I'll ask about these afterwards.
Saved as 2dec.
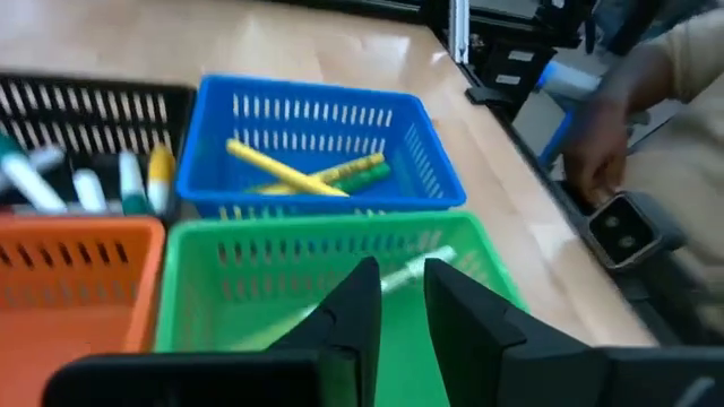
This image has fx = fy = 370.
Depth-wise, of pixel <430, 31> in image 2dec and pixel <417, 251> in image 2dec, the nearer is pixel <417, 251> in image 2dec.
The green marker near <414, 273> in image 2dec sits 209mm from the camera.
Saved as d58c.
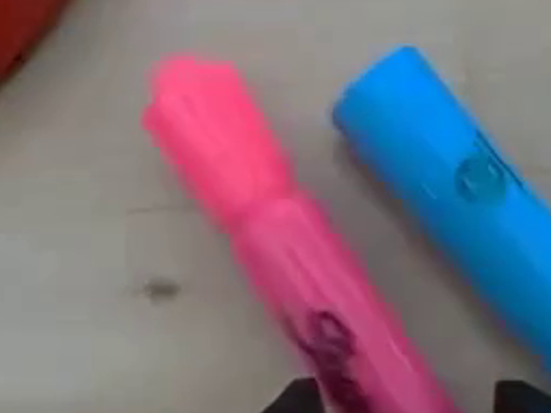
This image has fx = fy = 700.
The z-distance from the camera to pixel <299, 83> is 136mm.
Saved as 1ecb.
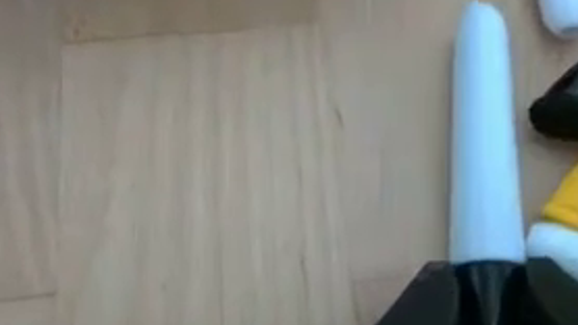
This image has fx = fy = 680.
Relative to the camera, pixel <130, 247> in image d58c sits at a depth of 133mm.
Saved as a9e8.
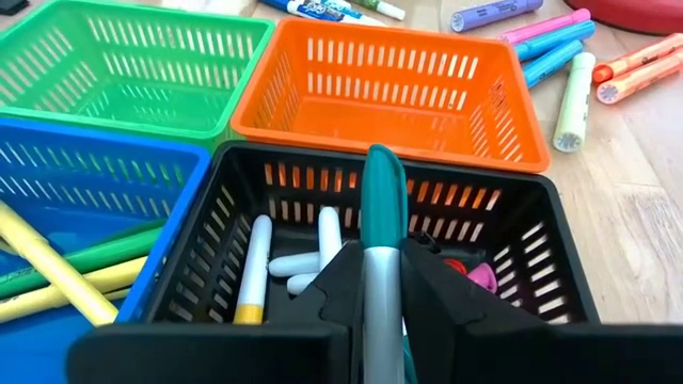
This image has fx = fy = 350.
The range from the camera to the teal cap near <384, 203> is 110mm.
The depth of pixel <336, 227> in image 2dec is 183mm.
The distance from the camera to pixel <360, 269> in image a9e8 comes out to 84mm.
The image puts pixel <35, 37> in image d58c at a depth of 140mm.
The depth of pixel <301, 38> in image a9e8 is 231mm.
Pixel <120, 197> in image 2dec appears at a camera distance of 227mm.
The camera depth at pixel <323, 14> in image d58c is 138mm.
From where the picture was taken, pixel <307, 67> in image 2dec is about 398mm away.
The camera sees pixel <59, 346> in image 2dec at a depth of 166mm.
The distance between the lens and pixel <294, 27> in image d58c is 138mm.
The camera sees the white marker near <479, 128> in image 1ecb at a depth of 115mm.
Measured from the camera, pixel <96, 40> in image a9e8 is 241mm away.
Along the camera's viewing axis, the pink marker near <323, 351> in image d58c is 109mm out.
